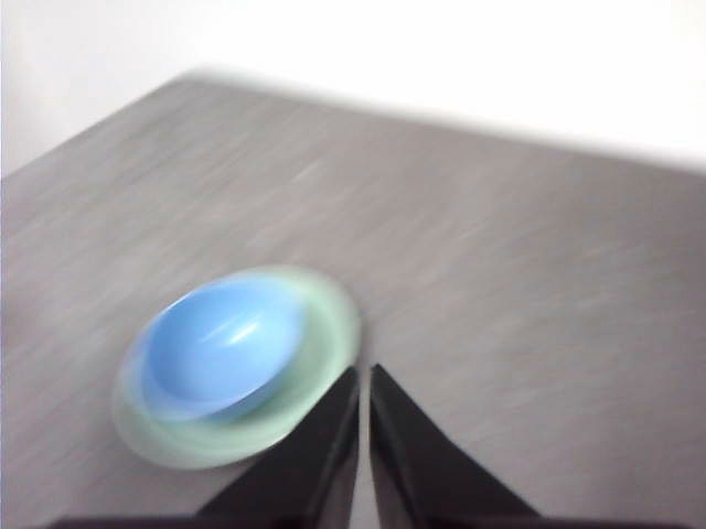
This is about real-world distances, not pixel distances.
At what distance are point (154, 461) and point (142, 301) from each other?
19.7cm

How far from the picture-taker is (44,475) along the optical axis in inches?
16.08

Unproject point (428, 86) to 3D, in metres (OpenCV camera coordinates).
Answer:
(0.100, -0.266, 0.749)

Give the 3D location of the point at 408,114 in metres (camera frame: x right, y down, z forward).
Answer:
(0.075, -0.238, 0.793)

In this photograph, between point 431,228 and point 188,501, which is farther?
point 431,228

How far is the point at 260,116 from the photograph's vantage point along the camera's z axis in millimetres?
855

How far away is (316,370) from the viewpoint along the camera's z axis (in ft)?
1.508

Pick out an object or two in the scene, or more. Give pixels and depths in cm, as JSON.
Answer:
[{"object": "bowl", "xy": [220, 346], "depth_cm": 47.9}, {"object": "plate", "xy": [325, 344], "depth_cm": 47.6}, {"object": "tabletop", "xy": [531, 255], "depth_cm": 56.1}]

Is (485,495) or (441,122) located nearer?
(485,495)

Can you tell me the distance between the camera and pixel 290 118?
84.0cm

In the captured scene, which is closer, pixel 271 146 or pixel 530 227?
pixel 530 227

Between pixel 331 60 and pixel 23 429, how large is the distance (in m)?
0.646

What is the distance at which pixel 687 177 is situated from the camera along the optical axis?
637 mm

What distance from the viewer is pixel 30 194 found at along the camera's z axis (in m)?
0.729

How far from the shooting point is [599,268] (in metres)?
0.536

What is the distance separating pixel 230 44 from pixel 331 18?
22.2cm

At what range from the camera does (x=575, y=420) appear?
0.411 metres

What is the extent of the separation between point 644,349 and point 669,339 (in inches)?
1.10
